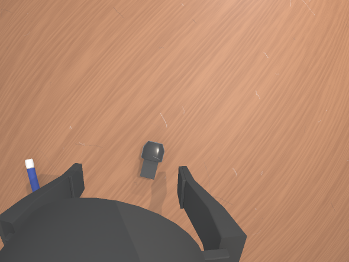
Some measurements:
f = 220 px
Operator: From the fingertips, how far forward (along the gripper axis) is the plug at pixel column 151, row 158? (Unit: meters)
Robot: 0.034
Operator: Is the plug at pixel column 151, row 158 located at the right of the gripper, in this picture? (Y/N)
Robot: Y
